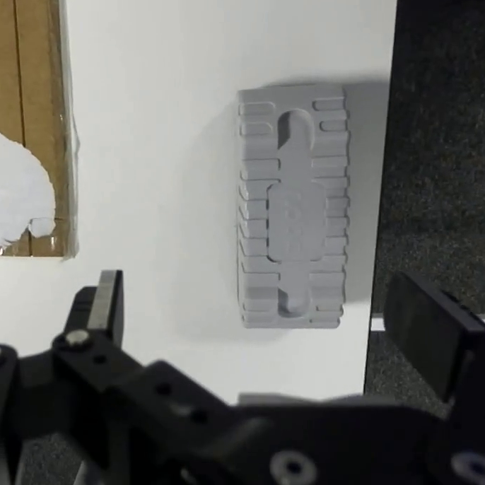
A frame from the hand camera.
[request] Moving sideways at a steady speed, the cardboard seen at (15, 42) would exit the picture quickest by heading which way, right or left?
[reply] Left.
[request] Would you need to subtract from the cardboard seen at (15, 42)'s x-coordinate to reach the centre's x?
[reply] No.
